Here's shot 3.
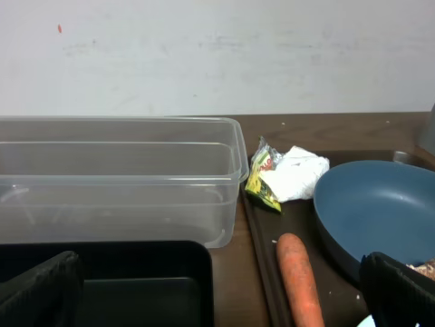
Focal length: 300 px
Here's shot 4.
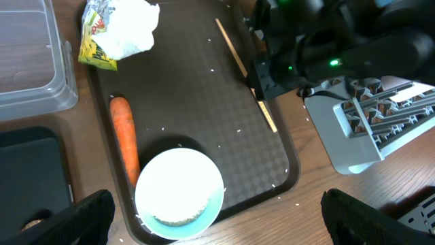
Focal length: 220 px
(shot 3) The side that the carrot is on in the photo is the right.
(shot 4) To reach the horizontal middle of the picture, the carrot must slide right.
